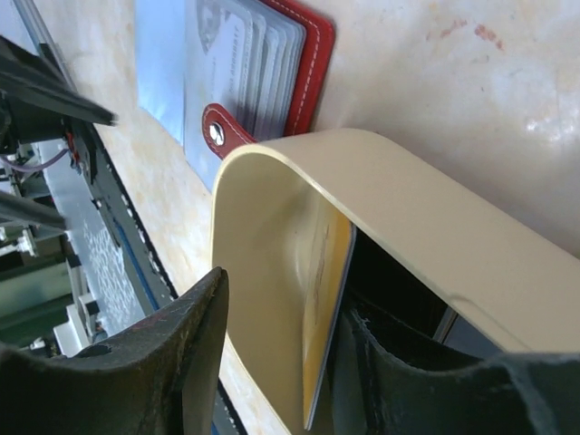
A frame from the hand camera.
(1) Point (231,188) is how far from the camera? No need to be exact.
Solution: I'd say 130 millimeters.
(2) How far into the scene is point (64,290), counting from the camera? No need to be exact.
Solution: It's 5235 millimeters away.
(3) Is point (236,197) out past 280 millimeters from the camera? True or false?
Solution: false
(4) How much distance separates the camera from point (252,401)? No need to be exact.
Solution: I'd estimate 287 millimeters.
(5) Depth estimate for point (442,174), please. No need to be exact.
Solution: I'd say 101 millimeters.
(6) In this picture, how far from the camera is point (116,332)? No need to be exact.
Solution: Around 719 millimeters.
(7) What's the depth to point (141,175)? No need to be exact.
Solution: It's roughly 344 millimeters from the lens.
